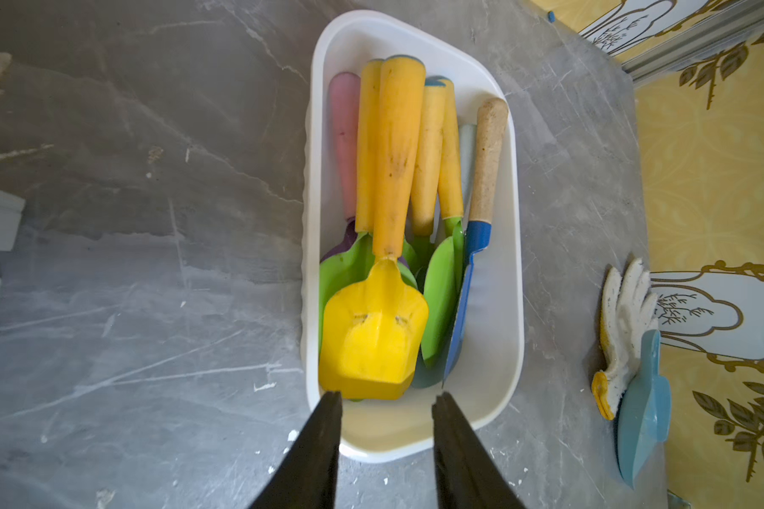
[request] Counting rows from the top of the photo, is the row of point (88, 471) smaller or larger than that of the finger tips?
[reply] Larger.
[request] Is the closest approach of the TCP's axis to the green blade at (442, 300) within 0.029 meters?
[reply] No.
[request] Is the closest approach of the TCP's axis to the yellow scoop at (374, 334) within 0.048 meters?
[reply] Yes.
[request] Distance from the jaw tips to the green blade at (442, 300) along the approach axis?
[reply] 103 millimeters.
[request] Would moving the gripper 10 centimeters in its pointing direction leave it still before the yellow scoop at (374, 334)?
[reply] No.
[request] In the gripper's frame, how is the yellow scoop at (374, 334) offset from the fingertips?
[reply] Left: 4 millimeters, down: 31 millimeters, forward: 66 millimeters.
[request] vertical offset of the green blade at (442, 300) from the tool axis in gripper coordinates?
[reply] Down: 35 millimeters.
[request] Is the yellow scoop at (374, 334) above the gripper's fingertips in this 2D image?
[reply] Yes.
